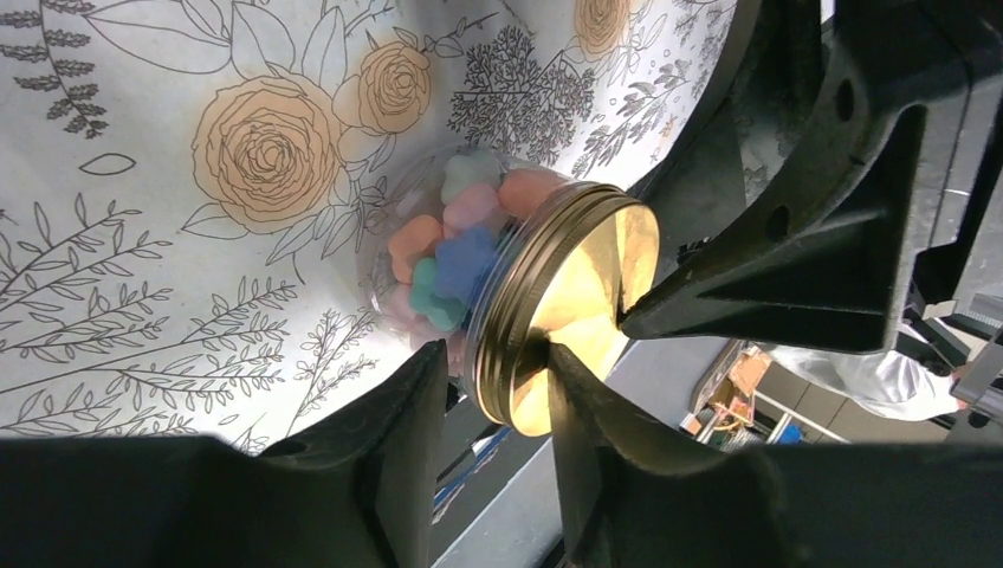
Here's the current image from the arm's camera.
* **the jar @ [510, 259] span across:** 9 centimeters
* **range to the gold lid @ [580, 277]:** 14 centimeters
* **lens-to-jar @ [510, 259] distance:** 13 centimeters
